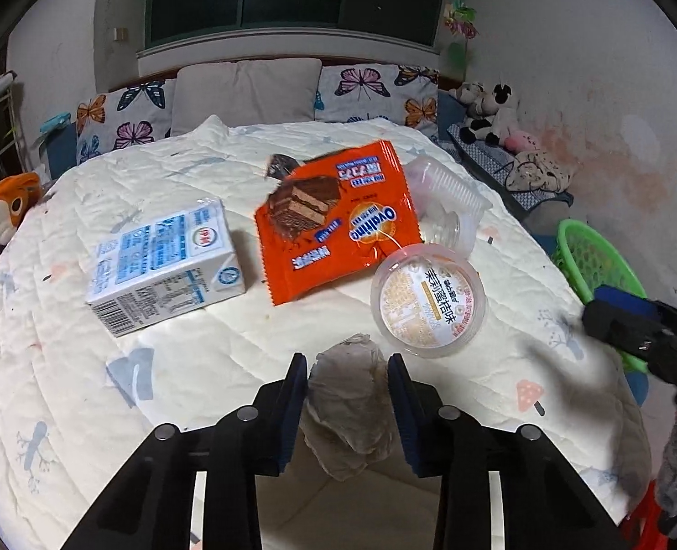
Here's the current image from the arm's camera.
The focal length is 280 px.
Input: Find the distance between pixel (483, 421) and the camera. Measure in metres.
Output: 0.135 m
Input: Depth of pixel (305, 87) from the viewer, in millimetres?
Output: 901 mm
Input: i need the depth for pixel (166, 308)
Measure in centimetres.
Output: 15.7 cm
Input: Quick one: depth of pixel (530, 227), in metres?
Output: 0.869 m
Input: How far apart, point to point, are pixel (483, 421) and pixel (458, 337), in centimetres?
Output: 5.6 cm
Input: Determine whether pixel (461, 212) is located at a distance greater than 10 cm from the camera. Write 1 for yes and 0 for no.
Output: 1
